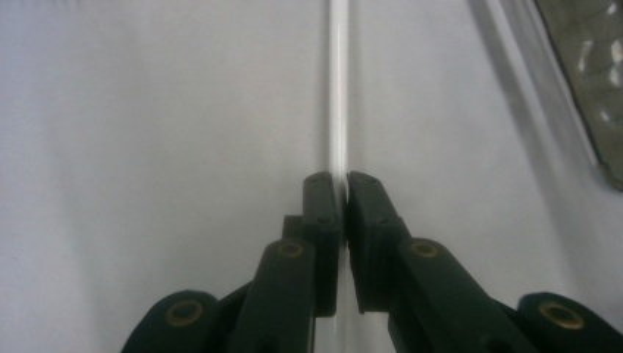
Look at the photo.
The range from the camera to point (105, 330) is twelve centimetres.
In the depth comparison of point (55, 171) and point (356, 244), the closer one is point (356, 244).
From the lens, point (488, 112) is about thirteen centimetres away.
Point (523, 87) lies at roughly thirteen centimetres from the camera.
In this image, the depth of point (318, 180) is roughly nine centimetres.
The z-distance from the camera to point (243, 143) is twelve centimetres.
